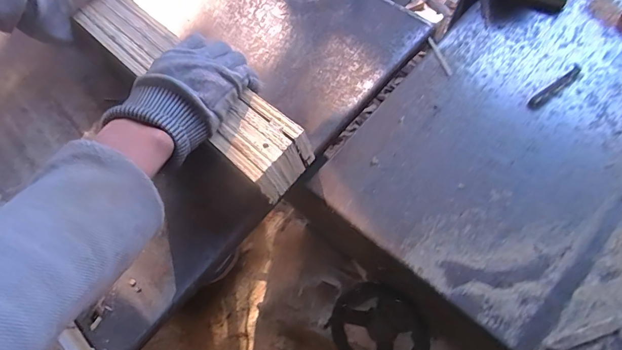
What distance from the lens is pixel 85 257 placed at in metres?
0.23

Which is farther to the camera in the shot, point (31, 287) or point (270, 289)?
point (270, 289)

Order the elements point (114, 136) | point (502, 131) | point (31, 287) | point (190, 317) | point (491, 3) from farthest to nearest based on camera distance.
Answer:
point (190, 317) → point (491, 3) → point (502, 131) → point (114, 136) → point (31, 287)

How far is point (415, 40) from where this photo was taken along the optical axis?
1.519ft

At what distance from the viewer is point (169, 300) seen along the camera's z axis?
38.6 centimetres

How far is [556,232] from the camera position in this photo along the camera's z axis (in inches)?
13.77

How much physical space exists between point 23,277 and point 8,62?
52.0 centimetres

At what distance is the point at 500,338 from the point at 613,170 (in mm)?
192

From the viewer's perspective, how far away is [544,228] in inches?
13.89

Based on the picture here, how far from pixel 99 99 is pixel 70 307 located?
359mm

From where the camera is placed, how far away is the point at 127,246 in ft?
0.90

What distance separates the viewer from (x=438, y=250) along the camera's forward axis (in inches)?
14.31

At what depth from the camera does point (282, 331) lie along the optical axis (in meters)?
0.91

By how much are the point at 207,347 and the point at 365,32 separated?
94.7cm

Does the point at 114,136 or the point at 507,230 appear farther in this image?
the point at 507,230

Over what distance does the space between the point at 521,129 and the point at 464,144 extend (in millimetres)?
58

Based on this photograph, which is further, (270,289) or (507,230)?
(270,289)

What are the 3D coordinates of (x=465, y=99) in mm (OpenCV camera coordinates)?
(168, -82, 423)

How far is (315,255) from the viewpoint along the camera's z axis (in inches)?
34.56

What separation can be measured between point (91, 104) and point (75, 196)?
1.023ft

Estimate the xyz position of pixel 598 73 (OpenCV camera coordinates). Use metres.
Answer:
(0.301, -0.106, 0.408)

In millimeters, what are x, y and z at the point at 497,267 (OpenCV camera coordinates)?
(167, 82, 349)

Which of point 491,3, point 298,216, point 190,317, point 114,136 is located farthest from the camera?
point 190,317
